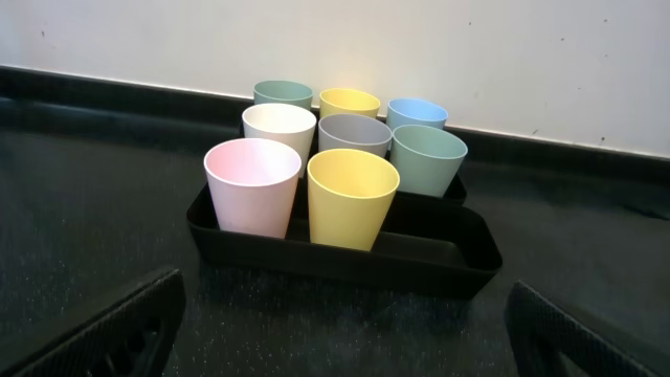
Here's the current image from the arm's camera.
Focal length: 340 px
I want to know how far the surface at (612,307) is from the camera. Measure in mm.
It's about 307 mm away.
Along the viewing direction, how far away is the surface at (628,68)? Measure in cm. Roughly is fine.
I'd estimate 44 cm.
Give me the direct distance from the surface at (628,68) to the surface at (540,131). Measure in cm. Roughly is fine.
About 12 cm, straight-line.
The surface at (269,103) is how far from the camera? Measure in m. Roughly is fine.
That's 0.42 m.
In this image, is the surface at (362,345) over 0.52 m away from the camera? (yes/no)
no
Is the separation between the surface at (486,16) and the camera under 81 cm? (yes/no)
yes
